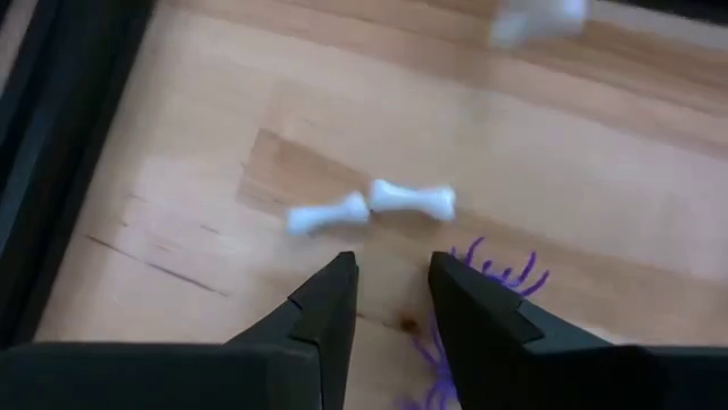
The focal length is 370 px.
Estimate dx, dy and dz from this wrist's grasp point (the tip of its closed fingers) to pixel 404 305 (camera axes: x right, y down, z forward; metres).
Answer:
(0.001, 0.009, -0.005)

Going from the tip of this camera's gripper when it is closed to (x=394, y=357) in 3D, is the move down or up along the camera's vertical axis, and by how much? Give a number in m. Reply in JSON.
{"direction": "down", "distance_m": 0.023}

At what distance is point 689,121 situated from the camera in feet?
0.326

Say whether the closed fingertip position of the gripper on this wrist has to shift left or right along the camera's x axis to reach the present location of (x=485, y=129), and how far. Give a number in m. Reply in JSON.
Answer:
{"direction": "right", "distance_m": 0.024}

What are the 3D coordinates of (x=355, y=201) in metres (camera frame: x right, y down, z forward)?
(-0.003, -0.002, 0.107)

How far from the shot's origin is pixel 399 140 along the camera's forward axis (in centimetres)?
10.7

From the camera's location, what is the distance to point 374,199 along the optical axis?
0.349ft

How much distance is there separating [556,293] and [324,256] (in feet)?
0.215

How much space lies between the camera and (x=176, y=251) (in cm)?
11.2

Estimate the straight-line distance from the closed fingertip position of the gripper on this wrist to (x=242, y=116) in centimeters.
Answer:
6.7

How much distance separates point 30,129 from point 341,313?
10.5 cm

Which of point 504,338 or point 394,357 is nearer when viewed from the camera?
point 504,338

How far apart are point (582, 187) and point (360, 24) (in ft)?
0.261

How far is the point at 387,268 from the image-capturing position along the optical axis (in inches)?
4.16

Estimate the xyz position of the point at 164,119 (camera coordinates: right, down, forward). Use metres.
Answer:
(-0.063, -0.028, 0.115)

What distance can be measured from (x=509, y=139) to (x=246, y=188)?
0.078 meters

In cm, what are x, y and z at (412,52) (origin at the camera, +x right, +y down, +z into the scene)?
(1.4, -4.5, 10.8)

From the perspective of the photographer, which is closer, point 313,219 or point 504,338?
point 504,338

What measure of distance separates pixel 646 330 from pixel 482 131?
0.070 metres

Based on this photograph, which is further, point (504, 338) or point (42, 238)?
point (42, 238)

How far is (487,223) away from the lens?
10.4 cm

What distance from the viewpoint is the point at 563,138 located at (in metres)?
0.102

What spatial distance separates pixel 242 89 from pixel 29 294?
0.300 ft

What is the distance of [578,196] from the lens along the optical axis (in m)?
0.101

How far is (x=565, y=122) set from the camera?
10.3 cm
